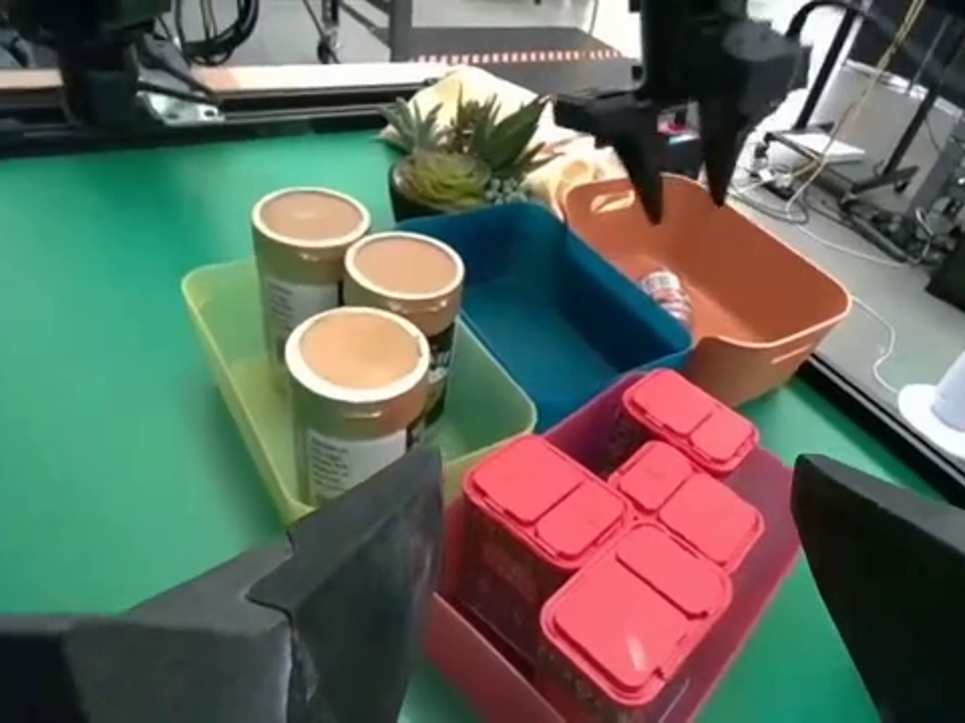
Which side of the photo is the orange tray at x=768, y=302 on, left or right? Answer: right
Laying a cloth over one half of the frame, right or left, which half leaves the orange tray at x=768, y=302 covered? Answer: right
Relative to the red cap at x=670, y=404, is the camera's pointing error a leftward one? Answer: yes
